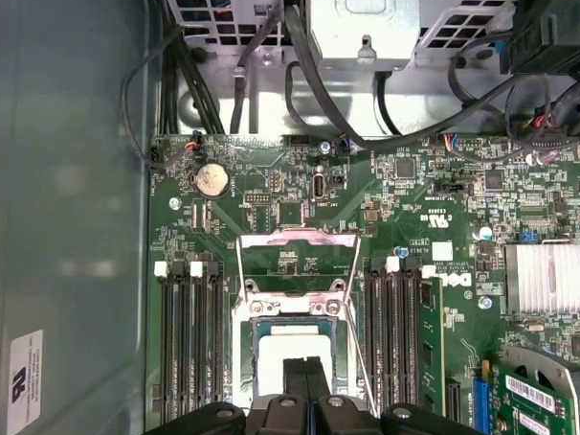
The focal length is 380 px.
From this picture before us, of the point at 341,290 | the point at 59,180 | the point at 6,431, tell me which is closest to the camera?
the point at 6,431

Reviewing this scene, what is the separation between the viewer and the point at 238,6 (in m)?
0.213

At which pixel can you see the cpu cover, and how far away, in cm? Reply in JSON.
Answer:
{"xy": [298, 238], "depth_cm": 23.7}

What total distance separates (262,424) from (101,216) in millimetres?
126

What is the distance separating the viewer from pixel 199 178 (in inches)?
9.18

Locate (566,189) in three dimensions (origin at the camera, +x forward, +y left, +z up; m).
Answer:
(0.249, -0.180, 0.018)

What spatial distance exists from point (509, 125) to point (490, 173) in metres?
0.034

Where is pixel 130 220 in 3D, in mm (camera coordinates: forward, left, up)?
(214, 91, -2)

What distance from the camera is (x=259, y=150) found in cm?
24.2

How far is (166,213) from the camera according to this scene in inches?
9.30

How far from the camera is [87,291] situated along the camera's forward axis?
0.162m

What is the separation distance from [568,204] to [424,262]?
103mm

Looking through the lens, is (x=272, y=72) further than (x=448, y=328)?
Yes

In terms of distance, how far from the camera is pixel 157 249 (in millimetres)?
234

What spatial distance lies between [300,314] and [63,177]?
0.147 metres

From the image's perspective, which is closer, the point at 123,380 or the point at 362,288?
the point at 123,380

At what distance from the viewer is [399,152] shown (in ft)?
0.808

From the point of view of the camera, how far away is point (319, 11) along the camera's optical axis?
166 mm
